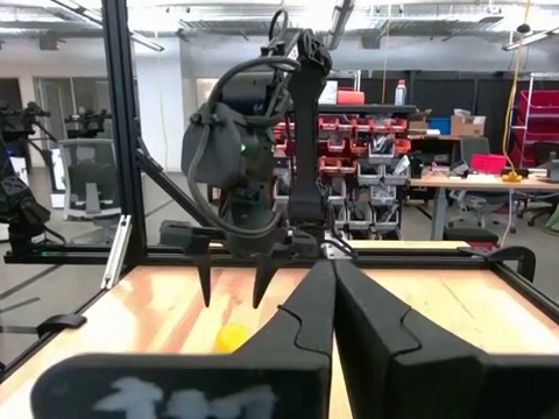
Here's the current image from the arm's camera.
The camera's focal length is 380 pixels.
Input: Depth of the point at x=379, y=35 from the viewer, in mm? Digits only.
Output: 4575
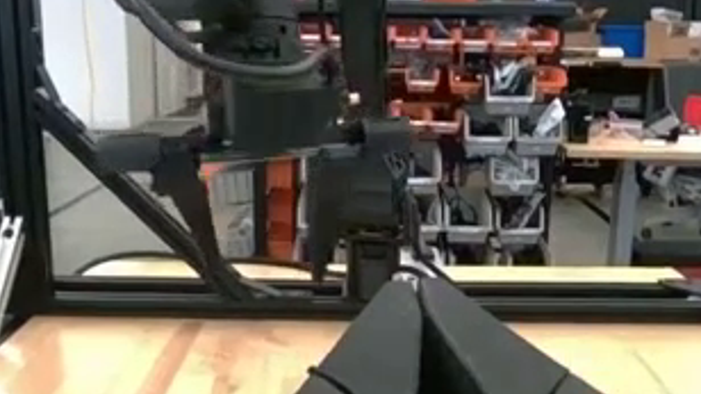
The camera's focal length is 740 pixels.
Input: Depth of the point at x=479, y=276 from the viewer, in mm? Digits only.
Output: 873
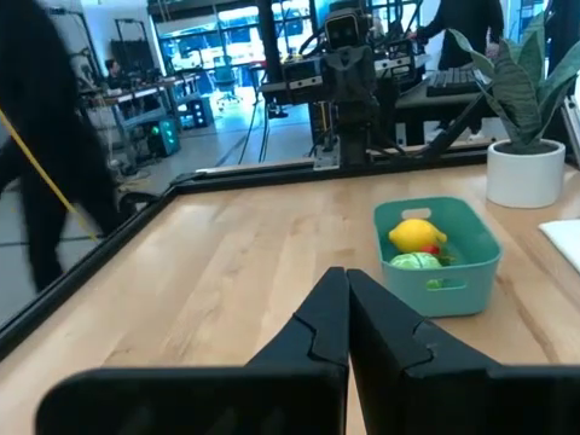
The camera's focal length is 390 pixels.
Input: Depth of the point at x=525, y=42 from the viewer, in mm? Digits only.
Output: 455
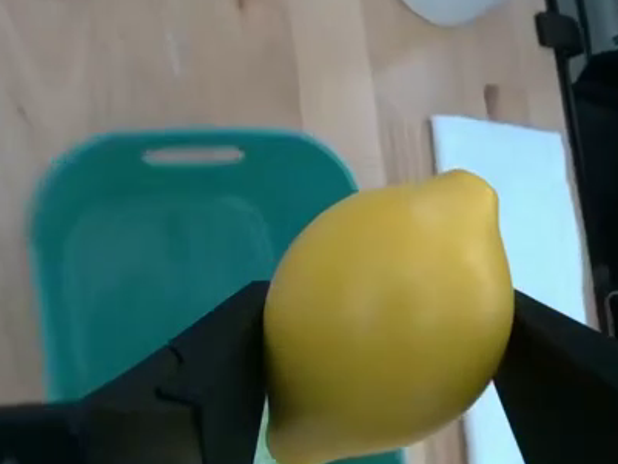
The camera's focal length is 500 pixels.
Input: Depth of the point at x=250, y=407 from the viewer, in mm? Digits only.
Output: 85
